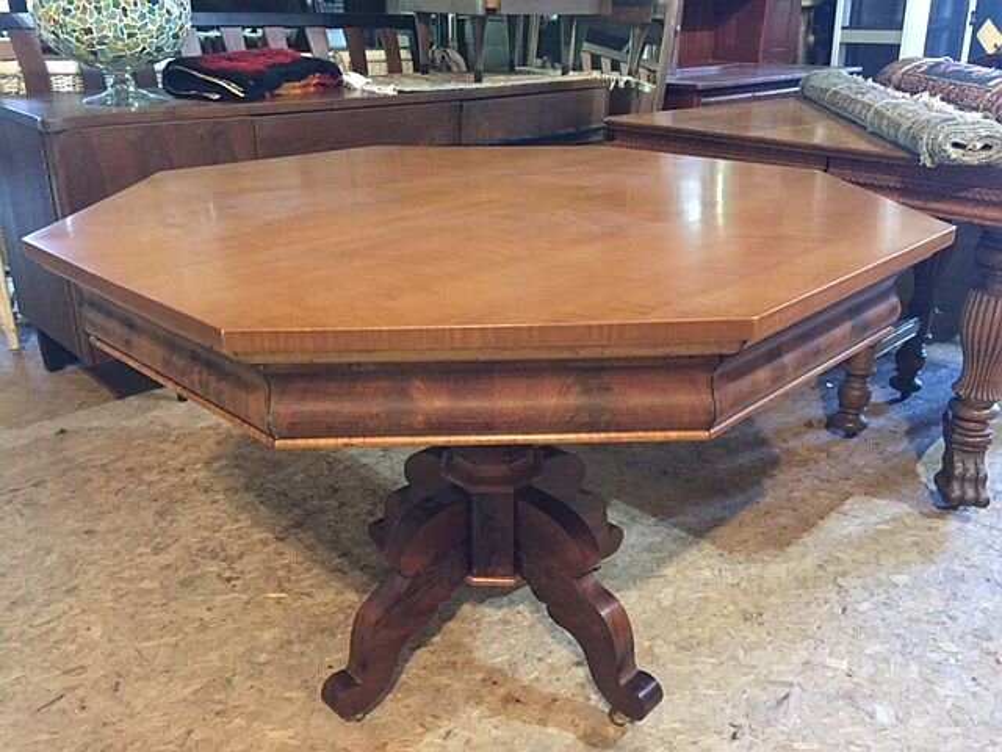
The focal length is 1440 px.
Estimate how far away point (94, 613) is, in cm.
232.6
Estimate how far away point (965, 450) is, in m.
2.641
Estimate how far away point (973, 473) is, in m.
2.645
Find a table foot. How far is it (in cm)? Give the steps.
Location: (492, 550)
Edge pixels: (364, 603), (617, 547)
Size in the image = √((617 − 364)² + (603 − 547)²) = 259 px
Physical size ≈ 38.2 cm
Distance = focal length × physical size / size in the image = 1440 × 38.2 / 259 = 212.4 cm
